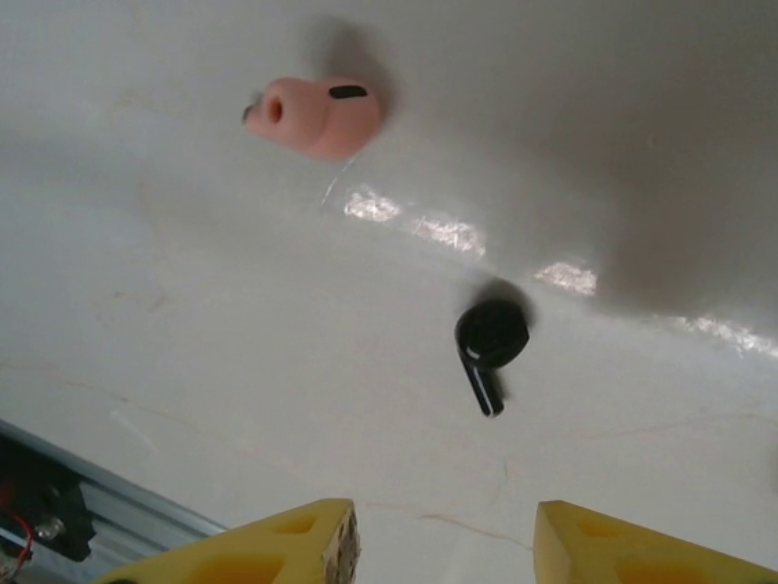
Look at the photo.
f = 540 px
Panning a tight window horizontally from the small black earbud located at 491,332 toward the pink earbud located at 326,118: is that a pan to the left or right?
Left

In a horizontally flipped copy of this photo, which side would the small black earbud located at 491,332 be on compared with the pink earbud located at 326,118, right or left?
Left

